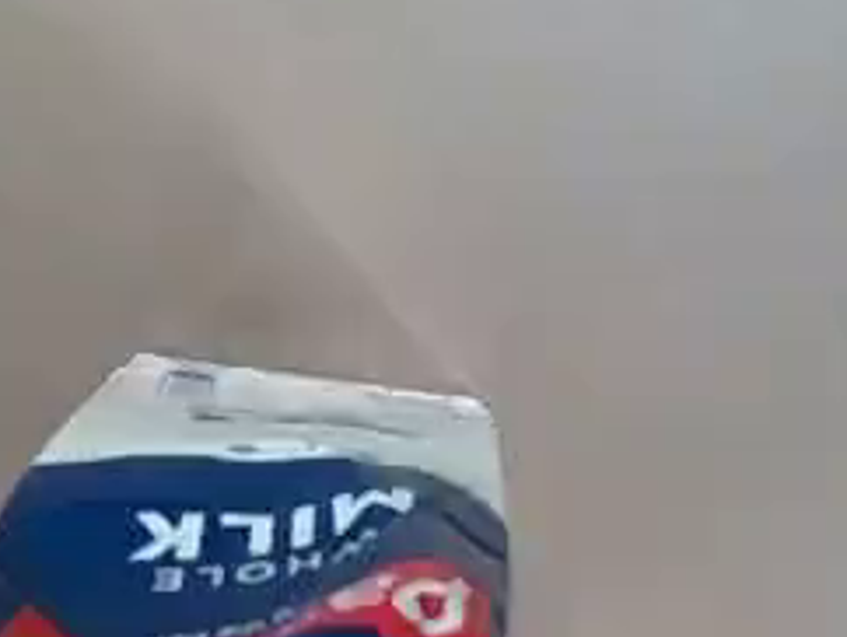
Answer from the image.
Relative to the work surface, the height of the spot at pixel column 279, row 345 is 0.000 meters.
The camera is 0.289 meters above the work surface.
